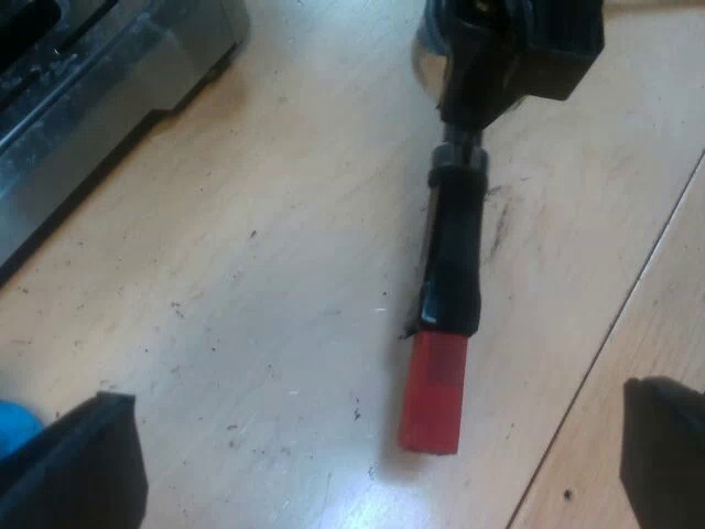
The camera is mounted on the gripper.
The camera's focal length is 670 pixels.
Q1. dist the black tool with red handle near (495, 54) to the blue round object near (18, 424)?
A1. 9.4 in.

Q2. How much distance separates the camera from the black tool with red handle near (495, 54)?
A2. 9.1 in.

